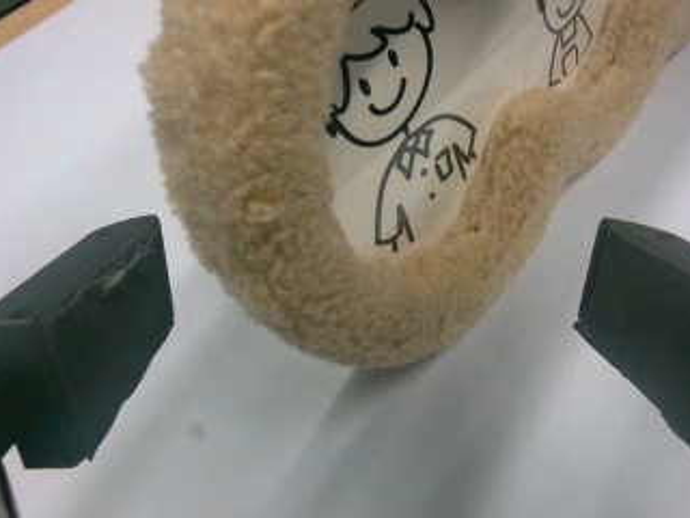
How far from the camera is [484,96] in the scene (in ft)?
0.492

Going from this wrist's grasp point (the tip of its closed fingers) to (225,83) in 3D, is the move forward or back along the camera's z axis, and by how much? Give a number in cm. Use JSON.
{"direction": "back", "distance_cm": 3.1}

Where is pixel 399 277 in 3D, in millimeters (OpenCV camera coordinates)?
(15, 5, 130)

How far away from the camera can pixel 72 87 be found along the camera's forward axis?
0.935 feet

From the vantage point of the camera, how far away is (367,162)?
0.126m

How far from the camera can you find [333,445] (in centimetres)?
14.1

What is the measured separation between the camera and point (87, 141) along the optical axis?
25.0 cm

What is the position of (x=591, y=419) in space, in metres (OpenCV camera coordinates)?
(0.071, 0.046, 0.134)

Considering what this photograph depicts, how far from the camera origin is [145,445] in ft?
0.489

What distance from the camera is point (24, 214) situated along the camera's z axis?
22.3 centimetres

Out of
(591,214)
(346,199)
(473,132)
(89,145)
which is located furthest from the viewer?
(89,145)

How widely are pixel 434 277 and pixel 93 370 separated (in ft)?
0.312

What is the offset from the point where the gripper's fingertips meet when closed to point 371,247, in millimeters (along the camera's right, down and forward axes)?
(3, 1, 31)

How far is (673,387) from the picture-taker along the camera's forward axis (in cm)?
7.3

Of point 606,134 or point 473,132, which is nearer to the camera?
point 473,132

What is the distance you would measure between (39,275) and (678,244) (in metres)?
0.104

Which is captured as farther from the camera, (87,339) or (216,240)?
(216,240)

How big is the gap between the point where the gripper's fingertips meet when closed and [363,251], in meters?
0.029

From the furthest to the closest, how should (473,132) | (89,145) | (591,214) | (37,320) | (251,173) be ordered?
1. (89,145)
2. (591,214)
3. (473,132)
4. (251,173)
5. (37,320)

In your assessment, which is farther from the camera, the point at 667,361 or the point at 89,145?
the point at 89,145

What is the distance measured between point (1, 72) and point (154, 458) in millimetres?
303

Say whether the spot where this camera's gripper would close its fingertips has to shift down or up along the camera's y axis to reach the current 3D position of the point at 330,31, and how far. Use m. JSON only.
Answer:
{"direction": "up", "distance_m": 0.031}

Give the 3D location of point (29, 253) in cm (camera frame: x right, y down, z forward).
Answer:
(-14.1, -0.2, 20.7)

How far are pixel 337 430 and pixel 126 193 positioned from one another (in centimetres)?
15.2

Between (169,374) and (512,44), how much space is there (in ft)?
0.526

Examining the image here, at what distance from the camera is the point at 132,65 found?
0.946ft

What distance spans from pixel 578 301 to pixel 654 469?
0.172ft
